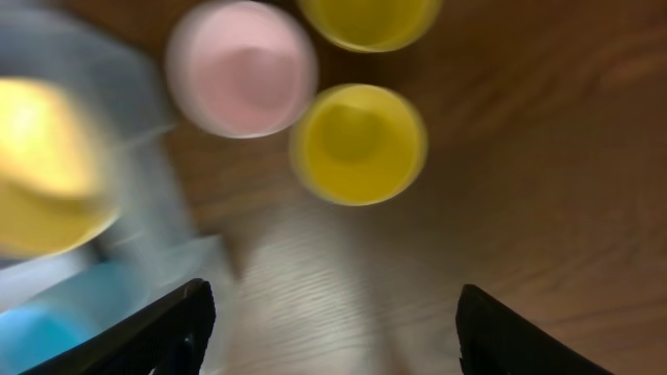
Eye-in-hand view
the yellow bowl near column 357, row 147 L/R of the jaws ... right
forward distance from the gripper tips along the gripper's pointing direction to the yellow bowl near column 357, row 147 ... 20.1 cm
